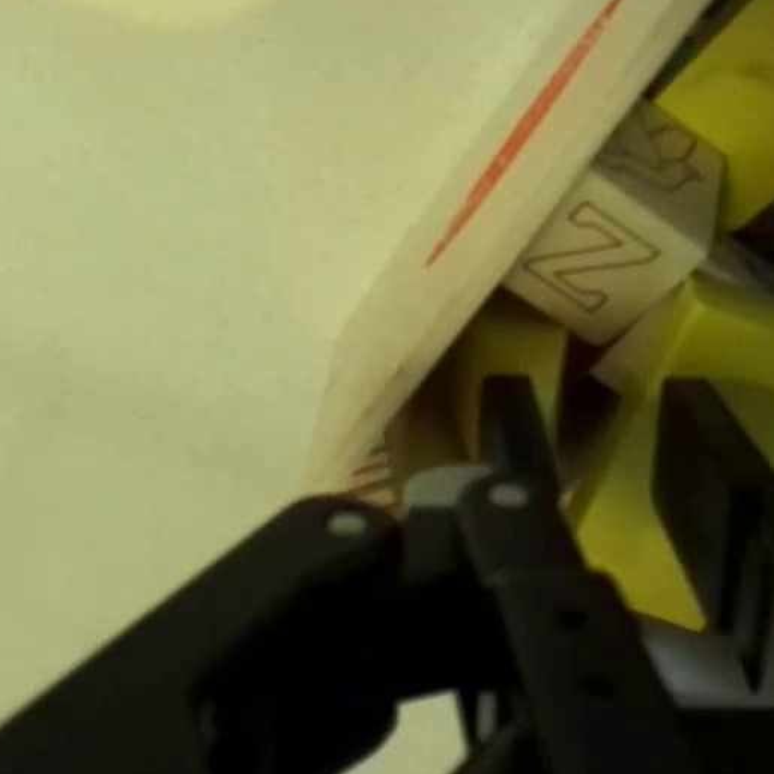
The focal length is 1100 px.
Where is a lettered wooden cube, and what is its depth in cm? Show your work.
Location: (603, 251)
Edges: (563, 325), (702, 138)
Span in pixels = √((702 − 563)² + (325 − 138)²) = 233 px
Physical span ≈ 4.2 cm
Depth = focal length × physical span ÷ span in pixels = 1100 × 4.2 ÷ 233 = 19.8 cm
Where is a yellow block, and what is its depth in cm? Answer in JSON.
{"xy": [753, 341], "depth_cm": 17.6}
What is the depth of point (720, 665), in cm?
18.1
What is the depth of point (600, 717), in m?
0.084
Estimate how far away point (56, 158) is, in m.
0.218
